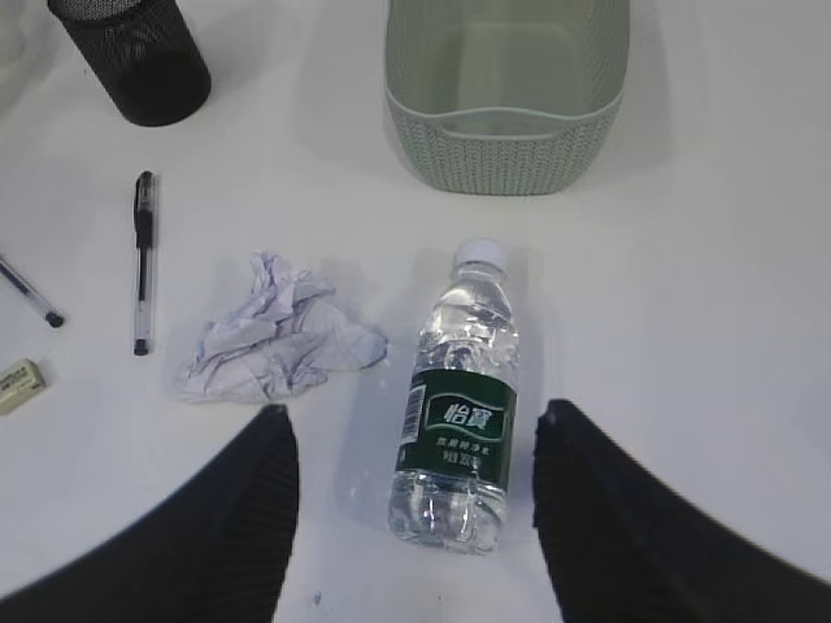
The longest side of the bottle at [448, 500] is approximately 17.7 cm.
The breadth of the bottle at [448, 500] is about 5.7 cm.
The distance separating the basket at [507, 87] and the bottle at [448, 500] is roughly 32.9 cm.
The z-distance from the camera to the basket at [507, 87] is 50.3 cm.
